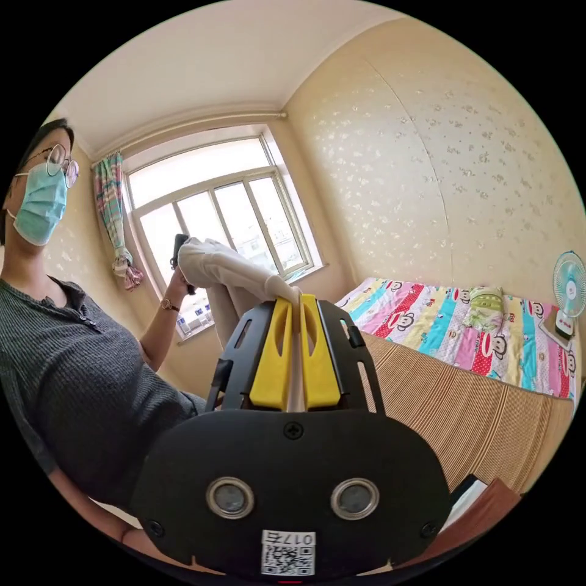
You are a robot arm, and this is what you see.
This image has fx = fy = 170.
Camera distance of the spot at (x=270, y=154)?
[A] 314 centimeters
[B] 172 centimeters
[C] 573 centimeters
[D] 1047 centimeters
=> [B]
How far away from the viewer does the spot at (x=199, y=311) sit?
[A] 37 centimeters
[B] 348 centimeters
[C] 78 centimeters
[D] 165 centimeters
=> [D]
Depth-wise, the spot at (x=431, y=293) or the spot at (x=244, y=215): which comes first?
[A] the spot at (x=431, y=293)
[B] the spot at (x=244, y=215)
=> [A]
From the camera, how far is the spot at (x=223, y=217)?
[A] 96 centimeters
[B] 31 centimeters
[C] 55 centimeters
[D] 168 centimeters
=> [D]
